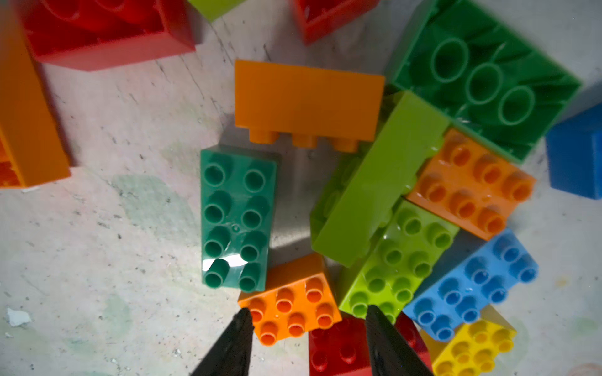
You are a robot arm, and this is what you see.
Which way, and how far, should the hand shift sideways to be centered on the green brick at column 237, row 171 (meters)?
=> About 0.029m to the left, I think.
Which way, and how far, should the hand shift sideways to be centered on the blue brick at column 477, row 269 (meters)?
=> About 0.082m to the right, I think.
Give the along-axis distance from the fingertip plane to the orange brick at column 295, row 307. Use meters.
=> Roughly 0.013m ahead of the tips.
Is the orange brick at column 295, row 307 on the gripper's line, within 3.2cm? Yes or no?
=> Yes
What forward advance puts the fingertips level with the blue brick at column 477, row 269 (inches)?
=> 0.5in along the approach axis.
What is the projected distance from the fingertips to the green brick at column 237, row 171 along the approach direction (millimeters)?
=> 21mm from the fingertips.
